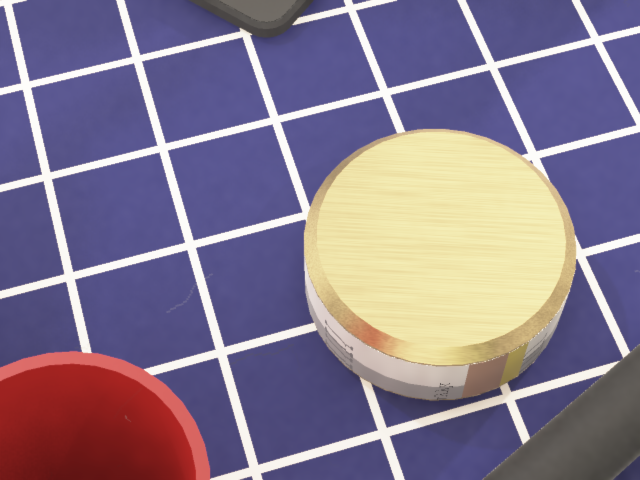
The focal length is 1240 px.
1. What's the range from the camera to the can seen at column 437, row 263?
About 379 mm.
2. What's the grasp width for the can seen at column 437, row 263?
Looks like 83 mm.
